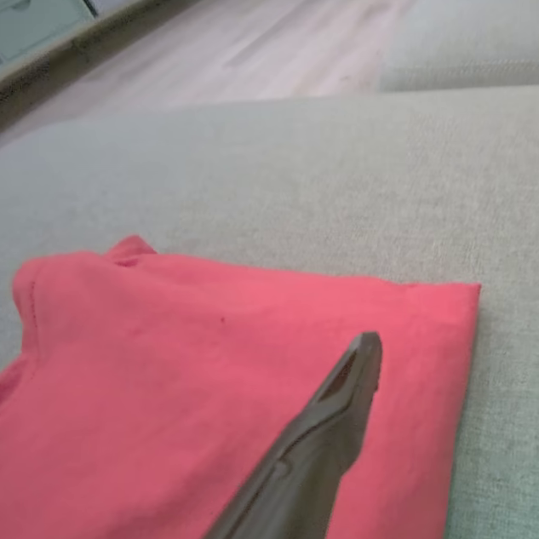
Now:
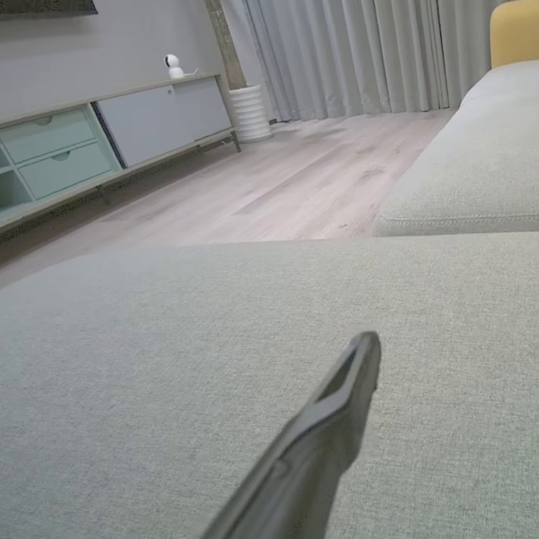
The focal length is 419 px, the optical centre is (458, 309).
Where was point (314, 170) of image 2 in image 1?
[309, 8]
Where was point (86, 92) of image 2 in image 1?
out of view
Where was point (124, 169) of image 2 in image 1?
[96, 17]
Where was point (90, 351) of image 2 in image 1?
[47, 252]
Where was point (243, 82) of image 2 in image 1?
out of view
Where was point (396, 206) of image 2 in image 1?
[403, 50]
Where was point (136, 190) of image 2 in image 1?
[116, 41]
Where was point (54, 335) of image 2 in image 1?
[10, 232]
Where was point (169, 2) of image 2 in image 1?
out of view
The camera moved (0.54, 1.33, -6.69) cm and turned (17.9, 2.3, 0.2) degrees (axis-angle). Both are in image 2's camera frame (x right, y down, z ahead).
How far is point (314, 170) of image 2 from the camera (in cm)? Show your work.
In image 1: (309, 8)
Lens distortion: too large to triangulate
Estimated depth ≈ 226.3 cm
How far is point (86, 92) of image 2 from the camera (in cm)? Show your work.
In image 1: out of view, so can't triangulate
Estimated depth ≈ 208.7 cm
